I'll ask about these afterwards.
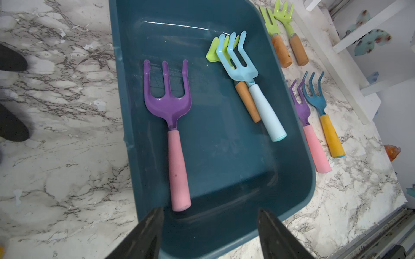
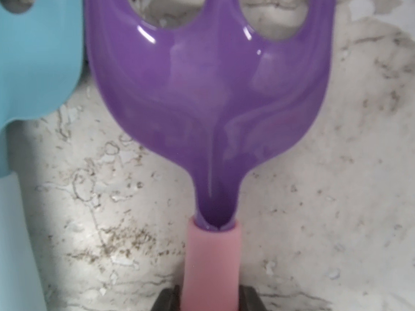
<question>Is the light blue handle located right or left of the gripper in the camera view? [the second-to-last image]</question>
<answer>right</answer>
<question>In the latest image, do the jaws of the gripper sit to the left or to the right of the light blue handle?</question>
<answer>right</answer>
